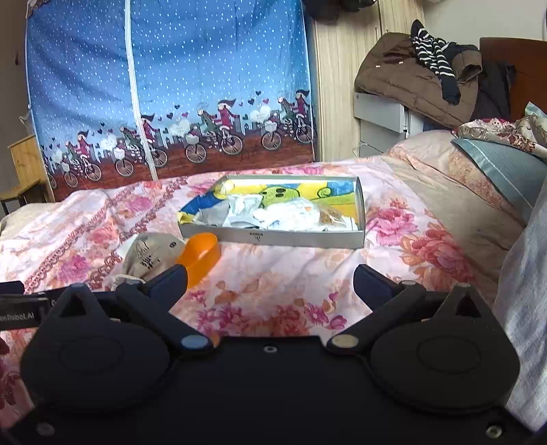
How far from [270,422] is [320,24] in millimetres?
1351

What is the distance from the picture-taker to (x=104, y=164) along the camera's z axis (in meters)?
1.046

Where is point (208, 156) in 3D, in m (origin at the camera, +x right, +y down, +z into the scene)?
(-0.328, -0.295, 1.157)

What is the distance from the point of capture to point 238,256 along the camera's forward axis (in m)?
0.419

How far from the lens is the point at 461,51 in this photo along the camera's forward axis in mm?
609

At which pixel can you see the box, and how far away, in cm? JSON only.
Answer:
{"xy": [270, 236], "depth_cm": 42.4}

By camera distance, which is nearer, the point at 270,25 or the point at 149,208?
the point at 149,208

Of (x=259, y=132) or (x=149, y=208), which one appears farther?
(x=259, y=132)

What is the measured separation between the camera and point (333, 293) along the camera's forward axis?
333 millimetres

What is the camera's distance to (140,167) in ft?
3.610

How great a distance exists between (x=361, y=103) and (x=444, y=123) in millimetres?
474

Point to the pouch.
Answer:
(154,252)

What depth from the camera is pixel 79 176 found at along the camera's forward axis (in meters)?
1.041

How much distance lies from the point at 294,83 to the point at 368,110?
366mm

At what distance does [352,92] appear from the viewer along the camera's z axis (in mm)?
1112

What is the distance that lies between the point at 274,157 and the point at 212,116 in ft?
1.184

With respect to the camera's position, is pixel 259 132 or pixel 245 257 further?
pixel 259 132

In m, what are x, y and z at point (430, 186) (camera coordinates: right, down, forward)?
(0.418, -0.090, 0.601)

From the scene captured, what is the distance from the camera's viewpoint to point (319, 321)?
296 millimetres
